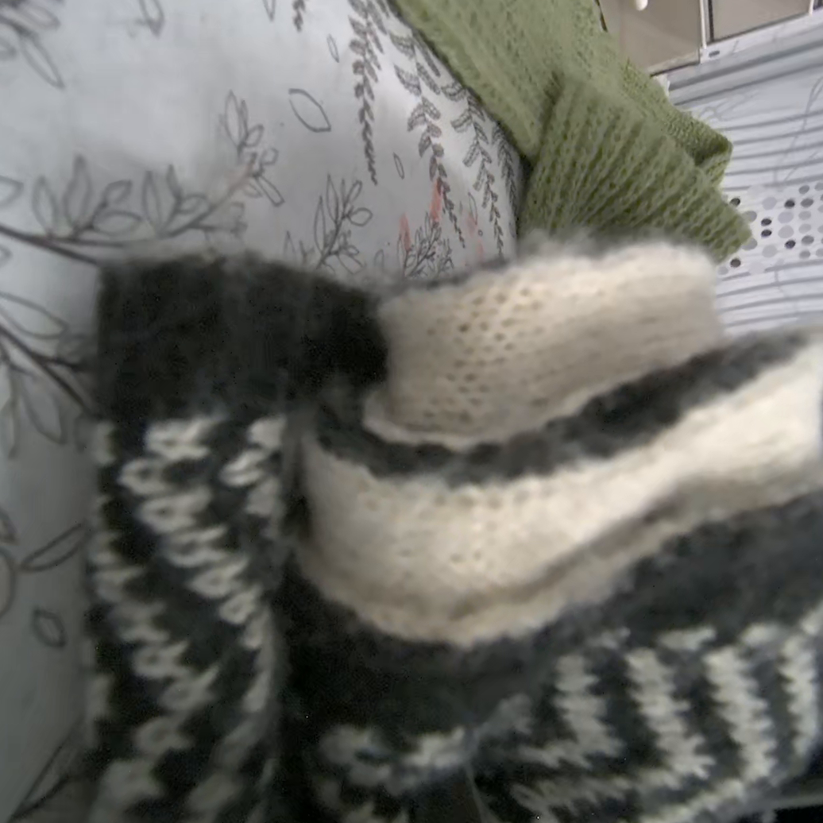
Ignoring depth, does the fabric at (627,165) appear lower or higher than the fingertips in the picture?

Higher.

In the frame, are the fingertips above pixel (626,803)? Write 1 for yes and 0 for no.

1.

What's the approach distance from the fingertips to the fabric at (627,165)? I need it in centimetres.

Approximately 13.3 centimetres.

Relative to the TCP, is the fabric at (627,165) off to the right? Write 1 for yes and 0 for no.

1

